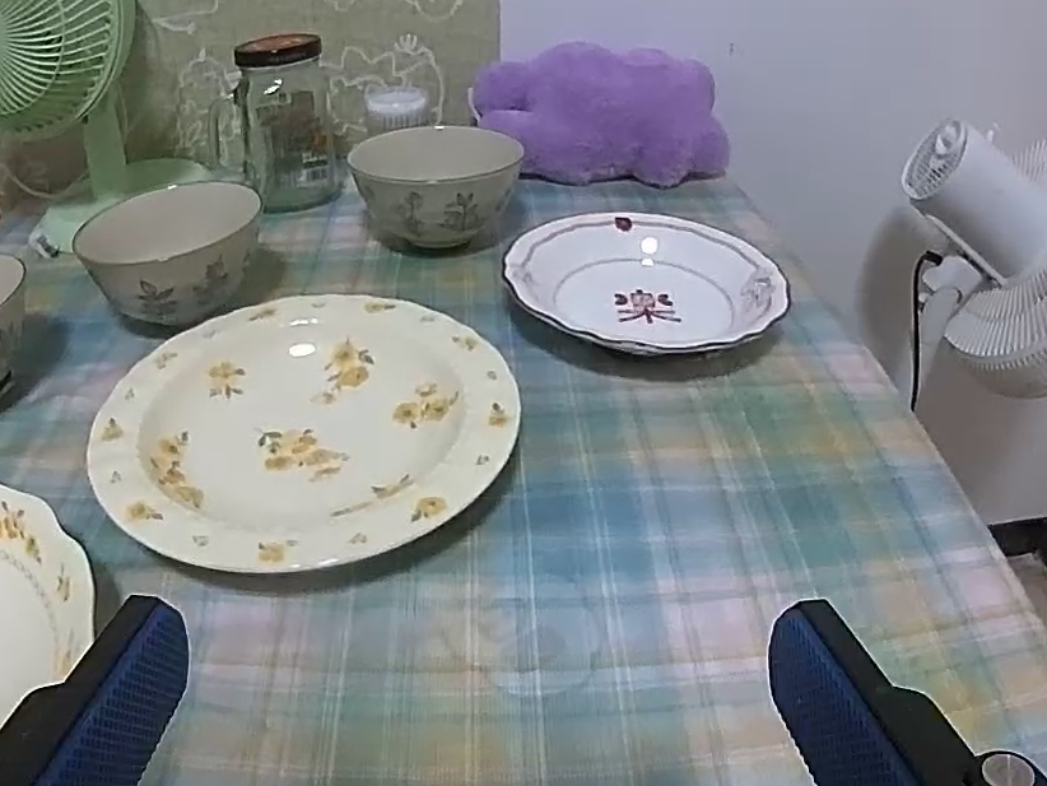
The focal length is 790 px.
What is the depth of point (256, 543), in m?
0.29
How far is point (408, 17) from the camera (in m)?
0.66
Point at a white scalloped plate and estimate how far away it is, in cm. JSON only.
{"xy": [302, 429], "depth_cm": 38.6}
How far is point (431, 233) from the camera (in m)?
0.52
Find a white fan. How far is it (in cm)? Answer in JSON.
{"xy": [1045, 280], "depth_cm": 57.7}
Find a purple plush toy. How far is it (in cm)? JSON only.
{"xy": [592, 114], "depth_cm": 63.0}
